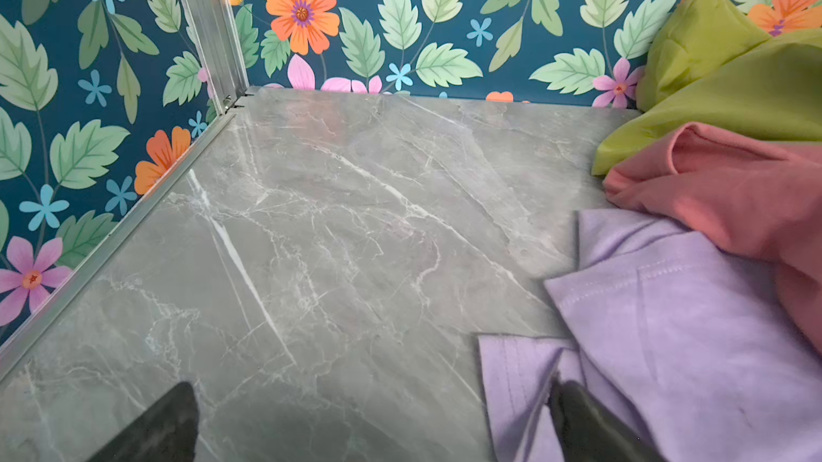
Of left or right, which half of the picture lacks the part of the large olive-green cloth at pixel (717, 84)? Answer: left
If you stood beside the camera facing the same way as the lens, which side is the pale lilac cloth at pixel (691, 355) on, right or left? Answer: right
